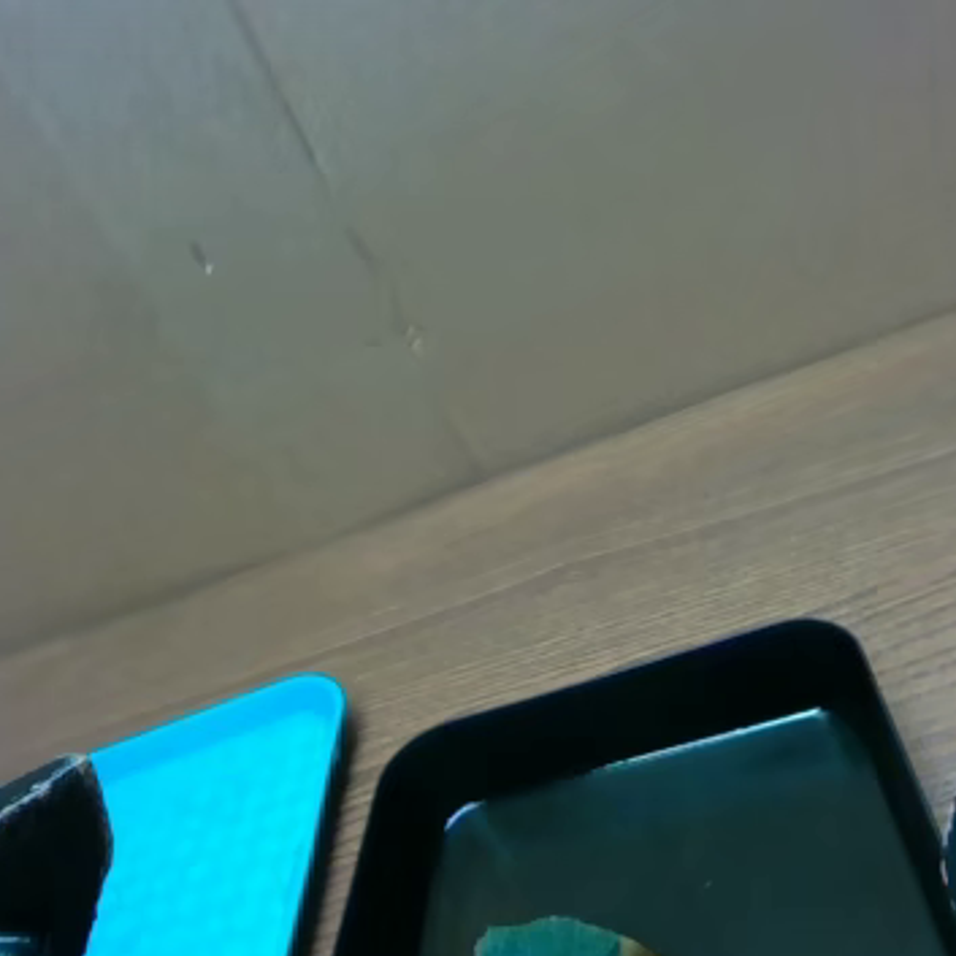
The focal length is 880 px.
Is the gripper more to the left than the black tray seen at (678,802) is? True or false?
True.
Report the distance the black tray seen at (678,802) lies ahead of the fingertips along the gripper's heading. Answer in centimetres.
Approximately 17.2 centimeters.
